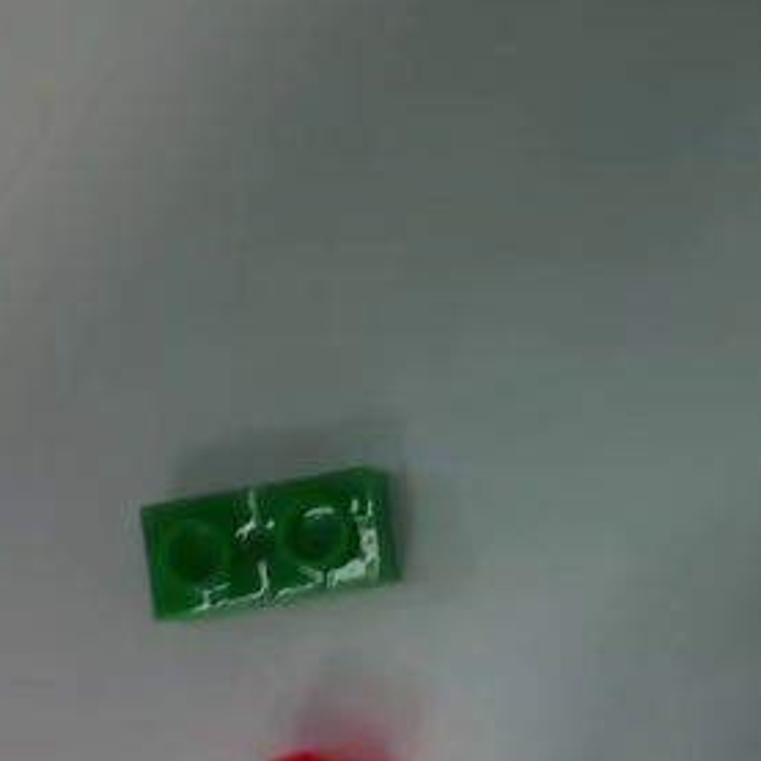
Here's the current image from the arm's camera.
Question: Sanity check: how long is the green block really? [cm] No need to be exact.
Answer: 3

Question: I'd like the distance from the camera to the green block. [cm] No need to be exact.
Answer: 22

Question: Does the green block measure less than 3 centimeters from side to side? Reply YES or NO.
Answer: YES

